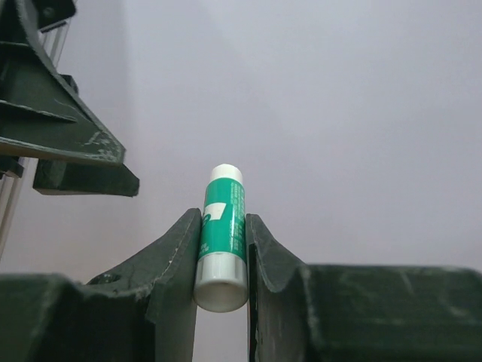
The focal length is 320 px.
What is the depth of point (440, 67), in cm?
37.5
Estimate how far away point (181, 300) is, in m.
0.094
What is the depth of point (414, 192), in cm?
37.6
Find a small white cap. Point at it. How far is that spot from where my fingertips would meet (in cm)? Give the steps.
Where the fingertips would meet: at (224, 218), depth: about 14.9 cm
Small white cap: at (221, 294), depth: about 11.2 cm
Forward = object depth - fingertip depth = 11.2 - 14.9 = -3.7 cm
Right of the fingertips: about 0.0 cm
Down from the fingertips: about 2.2 cm
Distance = sqrt(forward^2 + right^2 + down^2) = sqrt((-3.7)^2 + 0.0^2 + 2.2^2) = 4.3 cm
